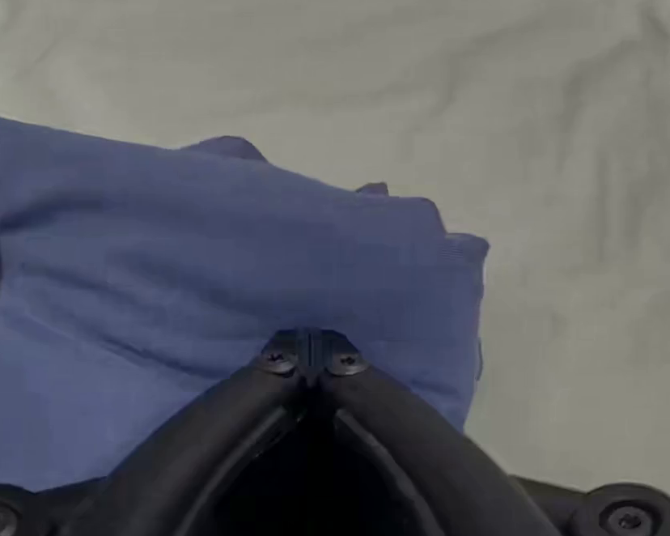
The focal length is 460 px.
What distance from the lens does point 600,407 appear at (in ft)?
0.43

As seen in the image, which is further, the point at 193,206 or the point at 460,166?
the point at 460,166

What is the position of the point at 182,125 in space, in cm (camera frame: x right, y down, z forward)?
(-7.1, -6.4, 19.6)

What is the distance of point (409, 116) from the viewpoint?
19.2cm

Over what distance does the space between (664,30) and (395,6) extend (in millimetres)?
183

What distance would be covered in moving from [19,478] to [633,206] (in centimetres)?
23.5

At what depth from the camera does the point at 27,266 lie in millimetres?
135

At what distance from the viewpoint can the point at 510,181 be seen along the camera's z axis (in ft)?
0.57

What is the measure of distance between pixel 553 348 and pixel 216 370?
103 millimetres

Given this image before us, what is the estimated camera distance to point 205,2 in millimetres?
253

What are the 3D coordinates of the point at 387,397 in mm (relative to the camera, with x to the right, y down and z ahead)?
(10, 26, 89)

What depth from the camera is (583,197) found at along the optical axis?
0.547 ft

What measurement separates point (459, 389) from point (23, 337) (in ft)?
0.44

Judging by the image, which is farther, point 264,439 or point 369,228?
point 369,228

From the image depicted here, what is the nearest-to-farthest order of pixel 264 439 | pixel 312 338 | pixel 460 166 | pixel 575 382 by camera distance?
pixel 264 439 → pixel 312 338 → pixel 575 382 → pixel 460 166

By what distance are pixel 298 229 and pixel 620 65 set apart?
0.691 ft

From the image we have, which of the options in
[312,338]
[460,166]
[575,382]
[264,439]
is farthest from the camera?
[460,166]

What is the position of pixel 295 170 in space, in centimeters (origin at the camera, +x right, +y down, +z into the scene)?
(-1.6, -3.9, 18.1)

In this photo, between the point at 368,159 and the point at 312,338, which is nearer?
the point at 312,338

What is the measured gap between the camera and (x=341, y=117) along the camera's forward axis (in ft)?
0.64

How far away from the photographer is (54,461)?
11.5 cm

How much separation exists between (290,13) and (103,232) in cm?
18.5

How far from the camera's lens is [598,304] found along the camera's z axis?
146mm
